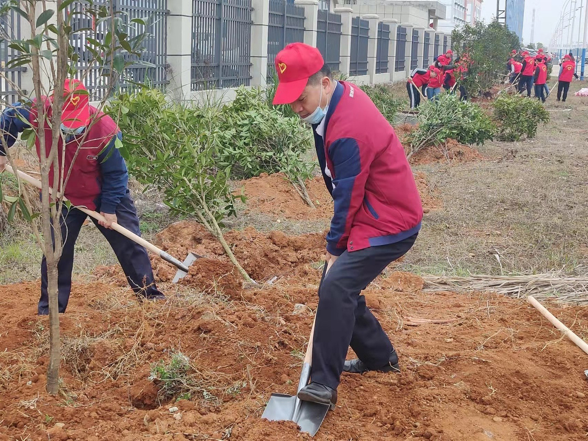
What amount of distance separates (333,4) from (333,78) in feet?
98.8

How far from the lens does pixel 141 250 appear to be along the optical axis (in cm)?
417

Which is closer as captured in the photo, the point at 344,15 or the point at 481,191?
the point at 481,191

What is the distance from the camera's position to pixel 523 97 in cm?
1425

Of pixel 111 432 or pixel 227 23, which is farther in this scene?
pixel 227 23

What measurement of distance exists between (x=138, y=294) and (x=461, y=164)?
7.79 metres

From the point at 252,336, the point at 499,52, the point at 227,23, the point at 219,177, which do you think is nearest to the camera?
the point at 252,336

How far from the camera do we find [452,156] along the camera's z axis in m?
11.0

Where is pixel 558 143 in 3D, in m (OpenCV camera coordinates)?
(5.41, -1.58, 13.01)

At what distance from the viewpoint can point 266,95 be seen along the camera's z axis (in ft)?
35.2

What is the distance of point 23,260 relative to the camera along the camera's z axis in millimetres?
5348

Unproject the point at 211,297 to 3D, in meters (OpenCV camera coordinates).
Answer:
(-0.55, 0.51, 4.24)

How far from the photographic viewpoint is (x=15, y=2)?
7.76 ft

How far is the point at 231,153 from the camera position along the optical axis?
309 inches

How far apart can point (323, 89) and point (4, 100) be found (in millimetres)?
1328

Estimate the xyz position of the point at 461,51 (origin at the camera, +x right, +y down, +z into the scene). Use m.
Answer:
(5.89, -5.94, 22.30)

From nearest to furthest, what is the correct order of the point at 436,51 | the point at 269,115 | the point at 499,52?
the point at 269,115 < the point at 499,52 < the point at 436,51

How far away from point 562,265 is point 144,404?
3.78 m

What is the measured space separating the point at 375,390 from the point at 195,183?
2.84 m

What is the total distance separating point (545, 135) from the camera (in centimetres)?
1434

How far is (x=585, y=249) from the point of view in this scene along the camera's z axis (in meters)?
5.85

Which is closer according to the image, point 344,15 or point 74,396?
point 74,396

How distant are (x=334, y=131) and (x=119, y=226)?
1.84 metres
